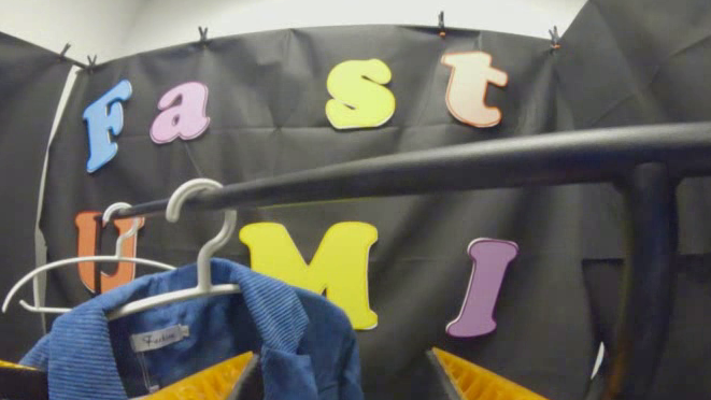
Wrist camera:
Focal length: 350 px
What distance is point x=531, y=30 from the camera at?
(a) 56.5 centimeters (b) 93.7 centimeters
b
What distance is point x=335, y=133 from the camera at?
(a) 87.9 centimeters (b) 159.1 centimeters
a
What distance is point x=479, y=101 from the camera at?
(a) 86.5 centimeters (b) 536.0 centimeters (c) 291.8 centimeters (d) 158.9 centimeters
a
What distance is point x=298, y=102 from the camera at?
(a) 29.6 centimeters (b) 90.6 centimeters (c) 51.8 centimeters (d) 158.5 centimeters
b
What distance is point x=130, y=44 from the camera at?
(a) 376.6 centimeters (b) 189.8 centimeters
b
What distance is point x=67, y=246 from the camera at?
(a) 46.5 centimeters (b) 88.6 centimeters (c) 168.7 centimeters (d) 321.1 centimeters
b
